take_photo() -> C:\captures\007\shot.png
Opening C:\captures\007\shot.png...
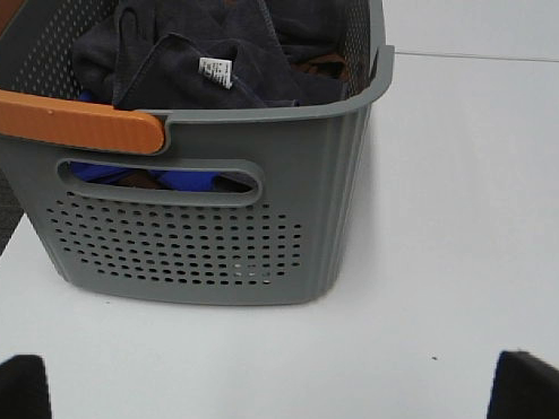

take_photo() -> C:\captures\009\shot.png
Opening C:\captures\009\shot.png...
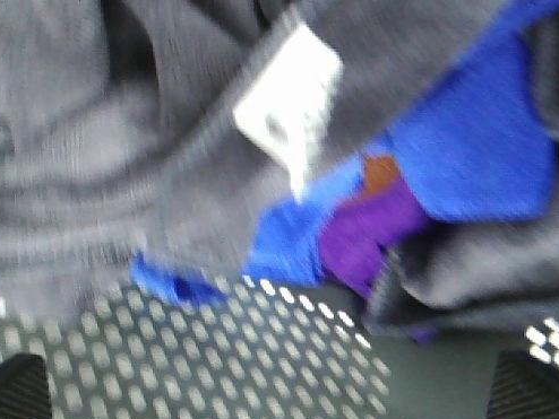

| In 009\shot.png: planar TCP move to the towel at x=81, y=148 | 5.6 cm left and 4.0 cm up |
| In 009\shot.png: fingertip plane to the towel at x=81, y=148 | 7.0 cm |
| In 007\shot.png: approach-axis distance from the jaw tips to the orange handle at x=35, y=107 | 19.2 cm |
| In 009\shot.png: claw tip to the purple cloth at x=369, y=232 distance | 14.4 cm |
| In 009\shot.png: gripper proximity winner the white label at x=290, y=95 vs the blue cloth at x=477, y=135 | The white label |
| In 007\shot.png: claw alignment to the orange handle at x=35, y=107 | 11.6 cm left and 3.7 cm up |
